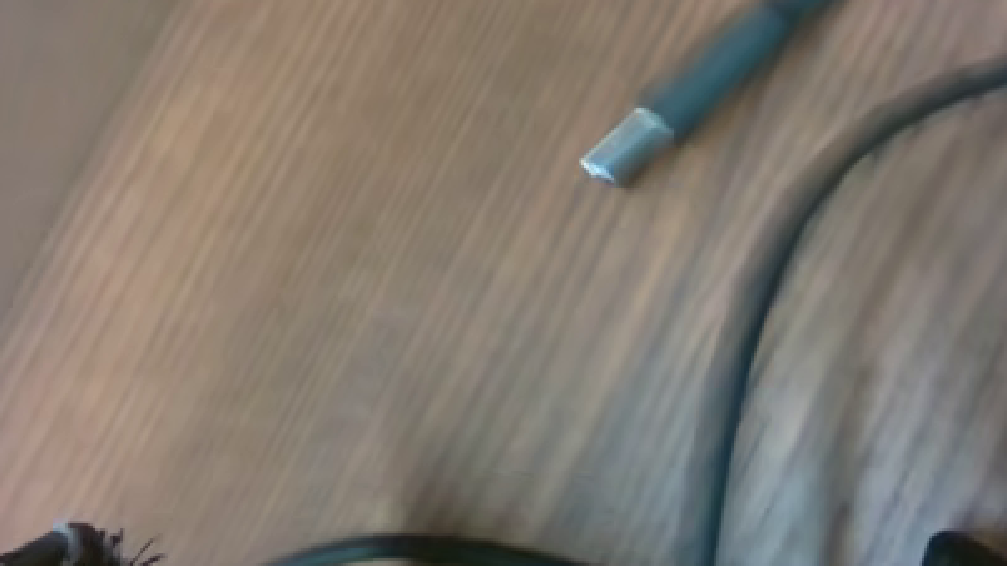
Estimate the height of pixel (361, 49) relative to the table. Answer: It's 0.0 centimetres up.
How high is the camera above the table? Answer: The camera is at 12.8 centimetres.
